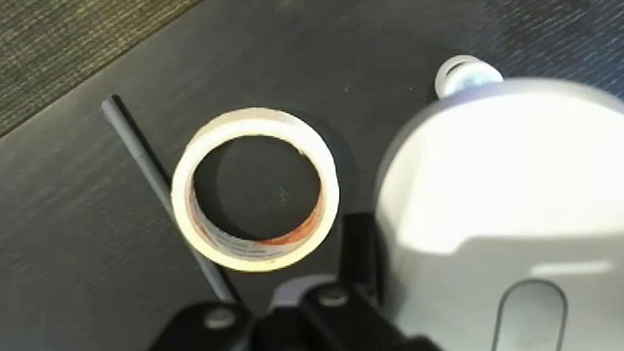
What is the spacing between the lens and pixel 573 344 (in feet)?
0.463

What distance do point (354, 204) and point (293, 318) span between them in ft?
1.017

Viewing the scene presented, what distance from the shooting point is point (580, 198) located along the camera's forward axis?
0.137m

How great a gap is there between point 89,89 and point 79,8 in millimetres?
755

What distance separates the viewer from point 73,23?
3.649 ft

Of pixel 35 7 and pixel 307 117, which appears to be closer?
pixel 307 117

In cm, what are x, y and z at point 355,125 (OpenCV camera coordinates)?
(2.7, -3.0, 41.8)

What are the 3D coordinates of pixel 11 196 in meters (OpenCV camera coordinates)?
(-0.173, 0.012, 0.432)

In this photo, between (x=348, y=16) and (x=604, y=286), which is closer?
(x=604, y=286)

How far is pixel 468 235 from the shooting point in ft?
0.459

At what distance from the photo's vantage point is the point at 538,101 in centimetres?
13.9

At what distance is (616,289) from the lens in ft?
0.454

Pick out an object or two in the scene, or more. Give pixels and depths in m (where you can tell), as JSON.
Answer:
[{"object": "thin grey rod", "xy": [134, 144], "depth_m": 0.417}, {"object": "desk", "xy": [5, 318], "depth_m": 0.458}, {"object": "white gadget", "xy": [467, 73]}, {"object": "tape", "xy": [253, 126], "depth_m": 0.394}, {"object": "white mouse", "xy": [527, 220], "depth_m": 0.138}]

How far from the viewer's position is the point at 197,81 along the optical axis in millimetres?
409

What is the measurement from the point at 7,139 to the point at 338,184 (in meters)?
0.189

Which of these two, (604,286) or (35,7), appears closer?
(604,286)

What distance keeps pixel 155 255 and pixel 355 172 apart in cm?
13.4

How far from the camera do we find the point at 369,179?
0.429 m
